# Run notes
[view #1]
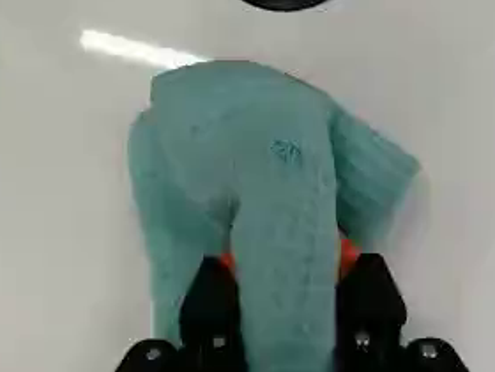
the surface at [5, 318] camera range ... 22.2 cm
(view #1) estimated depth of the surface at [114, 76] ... 23.6 cm
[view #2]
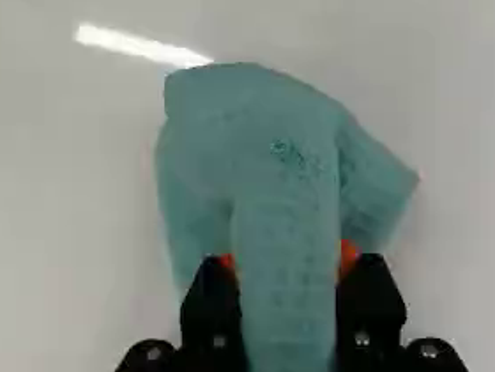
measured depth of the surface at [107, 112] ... 25.2 cm
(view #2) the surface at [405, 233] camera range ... 21.9 cm
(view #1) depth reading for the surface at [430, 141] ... 20.8 cm
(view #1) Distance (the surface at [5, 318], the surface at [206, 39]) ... 17.5 cm
